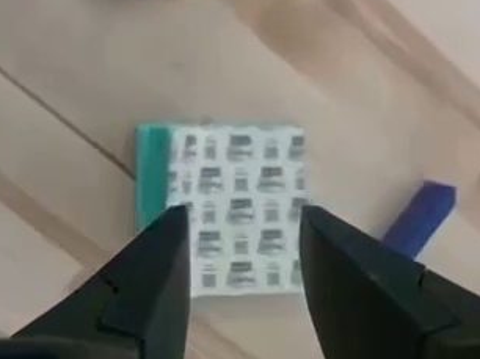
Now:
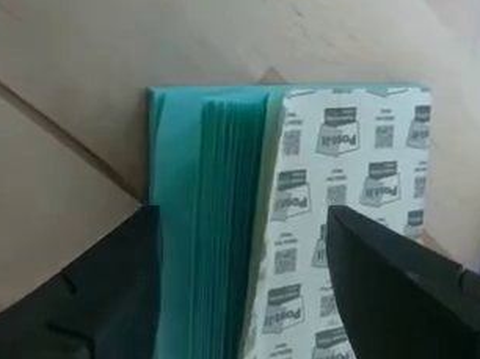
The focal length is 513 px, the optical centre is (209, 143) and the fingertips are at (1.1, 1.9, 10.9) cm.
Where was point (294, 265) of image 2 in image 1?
[214, 220]
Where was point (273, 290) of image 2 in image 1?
[202, 232]
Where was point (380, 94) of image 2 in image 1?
[267, 129]
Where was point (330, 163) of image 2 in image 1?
[235, 166]
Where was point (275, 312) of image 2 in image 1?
[204, 245]
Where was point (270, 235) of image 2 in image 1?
[198, 201]
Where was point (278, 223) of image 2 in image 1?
[203, 195]
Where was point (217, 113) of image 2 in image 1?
[164, 137]
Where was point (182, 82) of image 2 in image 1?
[159, 122]
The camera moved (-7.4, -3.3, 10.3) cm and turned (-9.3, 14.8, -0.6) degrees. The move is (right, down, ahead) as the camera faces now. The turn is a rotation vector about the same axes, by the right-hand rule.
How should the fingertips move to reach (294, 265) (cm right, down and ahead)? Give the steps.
Match in image 1: (214, 220)
Lens distortion: small
Corrected for the turn = (214, 220) rotated by (9.3, -14.8, 0.6) degrees = (79, 136)
Shift in x = 79 - 294 = -215 px
Pixels from centre = 79 - 209 = -130 px
Depth = (focal length * move right - pixels from centre * move ahead) / shift = (513 * (-7.4) - (-130) * 10.3) / (-215) = (-3796.2 - (-1339)) / (-215) = -2457.2 / (-215) = 11.4 cm
Right of the camera = (x - centre x) * depth / focal length = (294 - 209) * 11.4 / 513 = 1.9 cm
Down from the camera = (y - centre y) * depth / focal length = (265 - 143) * 11.4 / 513 = 2.7 cm
From the fingertips = (right, down, depth) - fingertips = (1.9, 2.7, 11.4) - (1.1, 1.9, 10.9) = (0.8, 0.8, 0.5) cm
Would closing now pinch that exact spot? yes
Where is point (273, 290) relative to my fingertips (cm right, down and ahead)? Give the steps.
Match in image 1: (202, 232)
Lens distortion: small
Corrected for the turn = (202, 232) rotated by (9.3, -14.8, 0.6) degrees = (66, 148)
Shift in x = 66 - 273 = -207 px
Pixels from centre = 66 - 209 = -143 px
Depth = (focal length * move right - pixels from centre * move ahead) / shift = (513 * (-7.4) - (-143) * 10.3) / (-207) = (-3796.2 - (-1472.9)) / (-207) = -2323.3 / (-207) = 11.2 cm
Right of the camera = (x - centre x) * depth / focal length = (273 - 209) * 11.2 / 513 = 1.4 cm
Down from the camera = (y - centre y) * depth / focal length = (290 - 143) * 11.2 / 513 = 3.2 cm
From the fingertips = (right, down, depth) - fingertips = (1.4, 3.2, 11.2) - (1.1, 1.9, 10.9) = (0.3, 1.3, 0.3) cm
Would closing now pinch that exact spot? maybe
